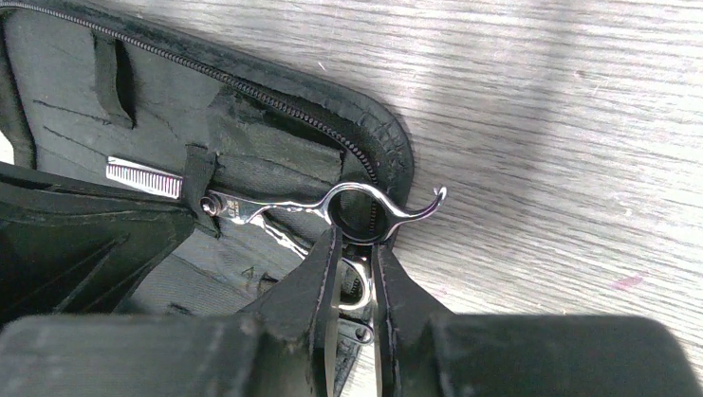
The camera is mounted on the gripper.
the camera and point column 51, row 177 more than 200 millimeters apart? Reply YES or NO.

NO

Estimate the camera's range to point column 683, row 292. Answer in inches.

About 4.4 inches

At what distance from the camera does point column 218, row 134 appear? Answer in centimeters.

About 15.8 centimeters

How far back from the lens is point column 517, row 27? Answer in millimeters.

About 109 millimeters

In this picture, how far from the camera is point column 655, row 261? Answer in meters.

About 0.114 meters

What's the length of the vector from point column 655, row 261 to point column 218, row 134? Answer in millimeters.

About 151 millimeters

